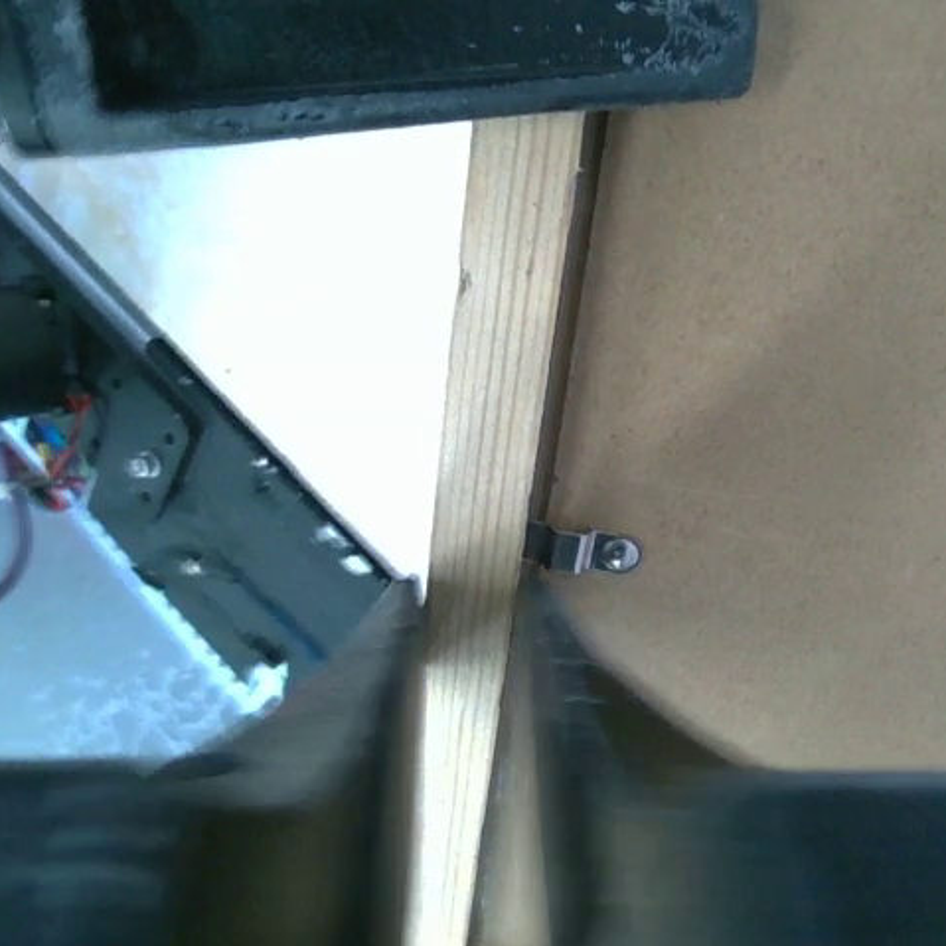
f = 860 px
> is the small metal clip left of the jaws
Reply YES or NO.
NO
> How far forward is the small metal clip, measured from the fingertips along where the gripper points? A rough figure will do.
9 centimeters
